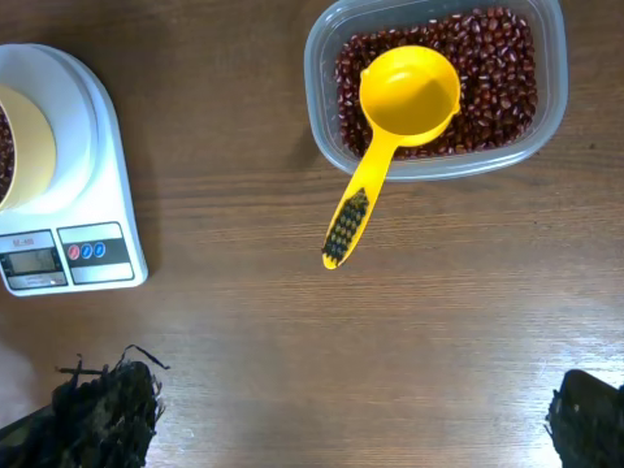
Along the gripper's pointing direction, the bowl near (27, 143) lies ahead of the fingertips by 24.5 cm.
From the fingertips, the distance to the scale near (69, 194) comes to 37.5 cm.
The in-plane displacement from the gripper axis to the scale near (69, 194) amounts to 25.4 cm left and 4.9 cm down.
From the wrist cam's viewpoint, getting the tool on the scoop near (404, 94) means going up.
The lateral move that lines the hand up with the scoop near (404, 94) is 2.9 cm right.
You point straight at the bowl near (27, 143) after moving 25.5 cm left and 0.1 cm up.
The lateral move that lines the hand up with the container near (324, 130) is 2.4 cm left.
